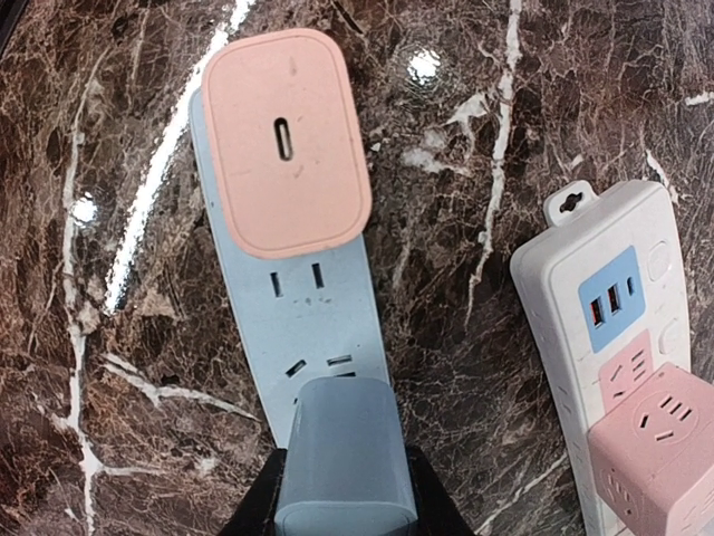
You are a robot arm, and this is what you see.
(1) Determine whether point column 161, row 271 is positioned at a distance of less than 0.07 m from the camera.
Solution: no
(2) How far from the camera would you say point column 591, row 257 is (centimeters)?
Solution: 12.0 cm
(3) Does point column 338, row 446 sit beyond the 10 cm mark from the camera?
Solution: no
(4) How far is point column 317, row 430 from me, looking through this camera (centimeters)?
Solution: 7.8 cm
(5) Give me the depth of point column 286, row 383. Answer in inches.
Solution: 4.7 in
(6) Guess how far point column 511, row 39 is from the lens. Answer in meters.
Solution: 0.130 m
